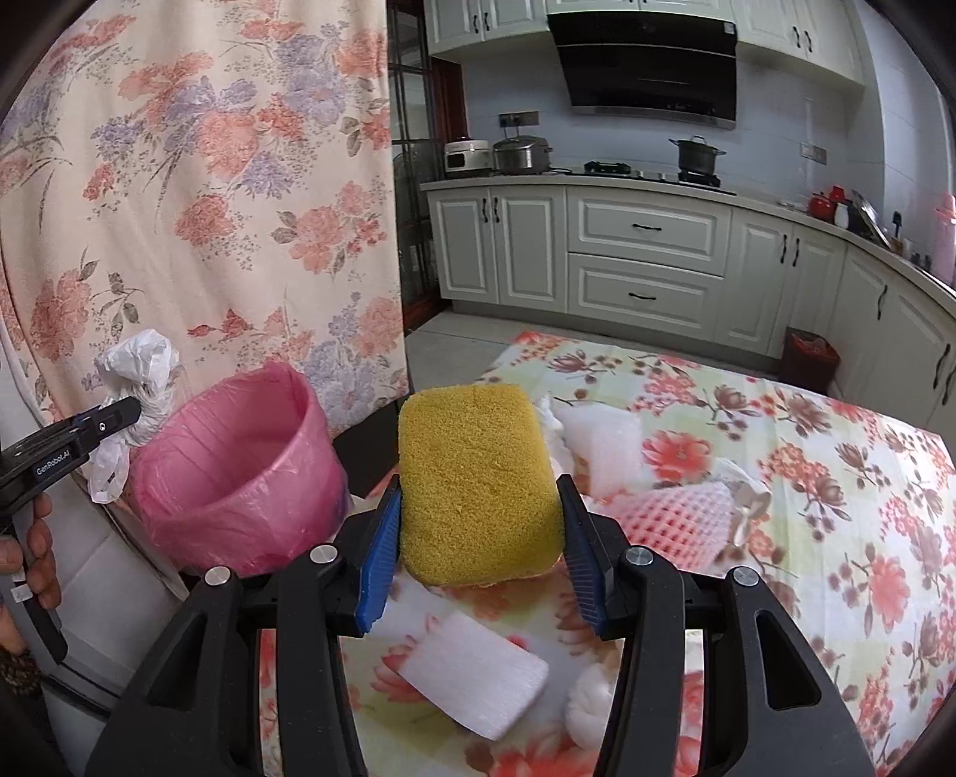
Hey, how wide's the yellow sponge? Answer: 4.7 cm
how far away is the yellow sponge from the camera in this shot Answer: 10.2 cm
